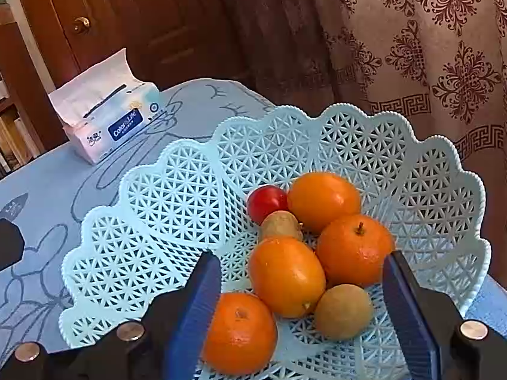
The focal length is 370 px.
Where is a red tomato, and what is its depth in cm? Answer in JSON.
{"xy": [267, 198], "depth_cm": 22.9}
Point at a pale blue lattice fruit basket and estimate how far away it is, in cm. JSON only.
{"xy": [177, 206], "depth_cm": 24.1}
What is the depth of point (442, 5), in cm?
47.4
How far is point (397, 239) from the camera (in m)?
0.197
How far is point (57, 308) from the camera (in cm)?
21.9
